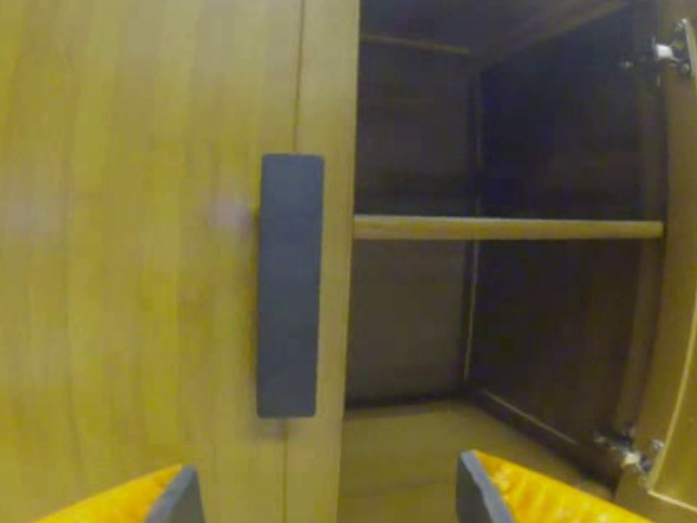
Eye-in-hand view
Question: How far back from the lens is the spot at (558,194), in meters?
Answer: approx. 0.142m

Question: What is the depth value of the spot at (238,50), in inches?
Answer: approx. 2.6in

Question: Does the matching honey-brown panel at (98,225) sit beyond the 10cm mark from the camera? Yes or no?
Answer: no

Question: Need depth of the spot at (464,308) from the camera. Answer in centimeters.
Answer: approx. 19.6cm

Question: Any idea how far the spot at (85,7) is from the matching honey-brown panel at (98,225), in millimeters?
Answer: approx. 35mm

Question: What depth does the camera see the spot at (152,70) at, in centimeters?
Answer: approx. 6.3cm

